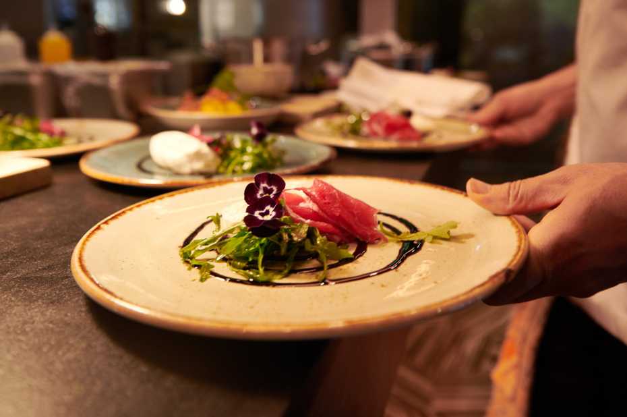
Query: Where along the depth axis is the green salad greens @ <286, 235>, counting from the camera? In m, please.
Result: 0.540 m
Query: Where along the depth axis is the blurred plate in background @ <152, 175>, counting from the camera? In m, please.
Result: 0.750 m
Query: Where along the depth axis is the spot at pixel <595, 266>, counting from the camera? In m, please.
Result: 0.605 m
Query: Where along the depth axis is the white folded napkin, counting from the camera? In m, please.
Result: 1.228 m
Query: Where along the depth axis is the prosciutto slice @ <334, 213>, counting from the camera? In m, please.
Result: 0.575 m
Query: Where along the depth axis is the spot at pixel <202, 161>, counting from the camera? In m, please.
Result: 0.757 m
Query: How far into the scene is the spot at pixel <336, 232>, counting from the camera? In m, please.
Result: 0.578 m
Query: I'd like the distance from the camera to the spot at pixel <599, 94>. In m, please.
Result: 0.784 m
